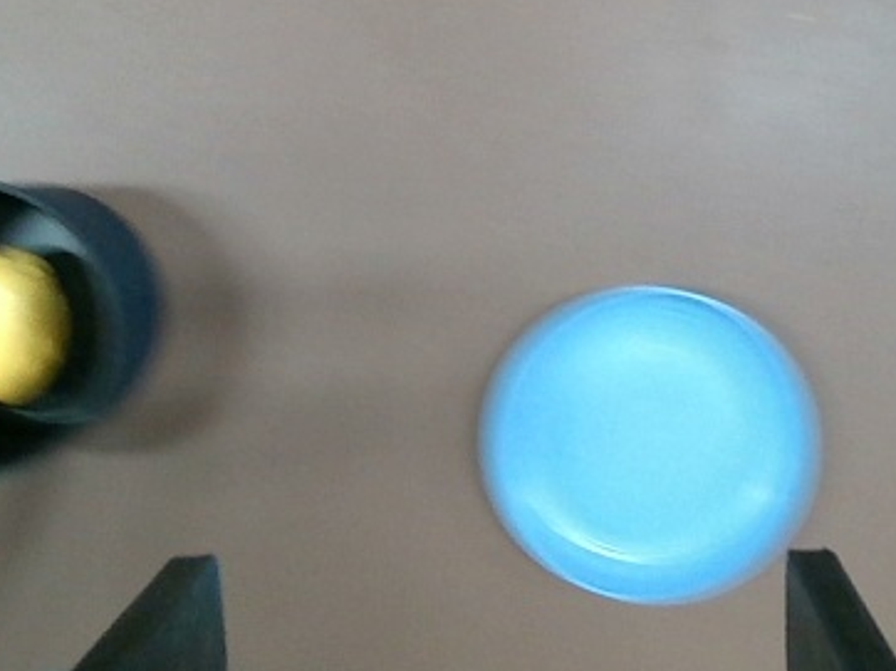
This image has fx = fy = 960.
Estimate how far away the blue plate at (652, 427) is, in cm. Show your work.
Actual span ≈ 19.8 cm
Edges: (650, 288), (650, 602)
Span in the image = 602 − 288 = 314 px
Depth = focal length × actual span / span in the image = 960 × 19.8 / 314 = 60.5 cm
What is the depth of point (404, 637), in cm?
62.5
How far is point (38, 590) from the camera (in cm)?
62.9
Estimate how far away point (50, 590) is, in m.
0.629
